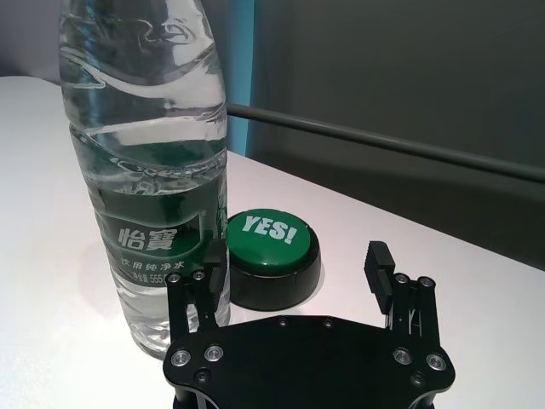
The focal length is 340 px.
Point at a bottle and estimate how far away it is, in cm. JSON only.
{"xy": [142, 83], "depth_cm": 11.3}
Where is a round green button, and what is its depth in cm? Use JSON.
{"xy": [269, 239], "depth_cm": 23.8}
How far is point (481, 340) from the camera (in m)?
0.226
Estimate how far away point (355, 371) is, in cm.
9.7
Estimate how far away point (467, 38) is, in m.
0.627
